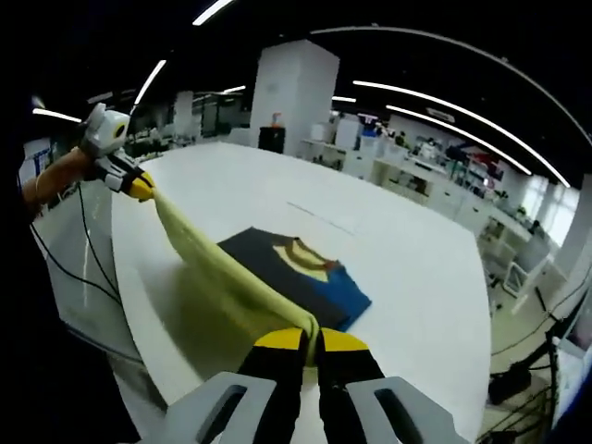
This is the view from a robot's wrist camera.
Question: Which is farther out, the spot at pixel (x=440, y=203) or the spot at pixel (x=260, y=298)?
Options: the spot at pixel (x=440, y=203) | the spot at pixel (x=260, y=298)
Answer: the spot at pixel (x=440, y=203)

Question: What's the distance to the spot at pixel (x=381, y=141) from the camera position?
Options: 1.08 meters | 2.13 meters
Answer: 2.13 meters

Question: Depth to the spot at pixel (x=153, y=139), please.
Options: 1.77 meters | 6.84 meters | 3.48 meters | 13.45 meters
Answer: 3.48 meters

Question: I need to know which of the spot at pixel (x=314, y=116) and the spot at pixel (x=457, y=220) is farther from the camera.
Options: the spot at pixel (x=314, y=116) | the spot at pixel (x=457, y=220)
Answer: the spot at pixel (x=314, y=116)

